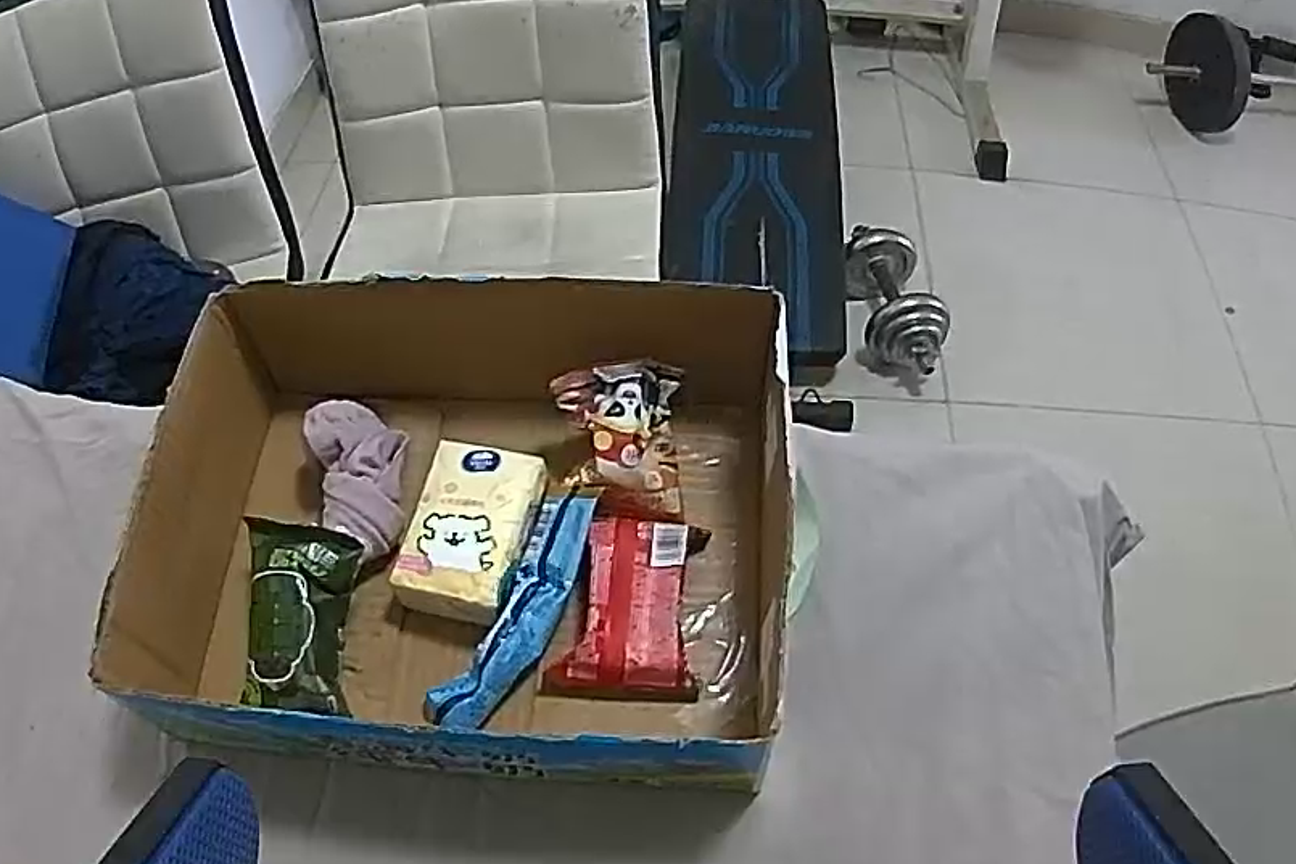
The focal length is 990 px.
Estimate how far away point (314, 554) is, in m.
0.510
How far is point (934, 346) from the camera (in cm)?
153.1
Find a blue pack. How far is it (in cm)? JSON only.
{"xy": [520, 625], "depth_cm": 51.9}
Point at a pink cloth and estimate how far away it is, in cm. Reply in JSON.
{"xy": [356, 464], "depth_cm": 54.9}
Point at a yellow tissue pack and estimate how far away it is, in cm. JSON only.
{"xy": [469, 531], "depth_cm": 53.2}
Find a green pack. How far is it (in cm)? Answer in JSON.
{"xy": [295, 612], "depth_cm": 49.6}
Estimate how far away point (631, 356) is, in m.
0.579
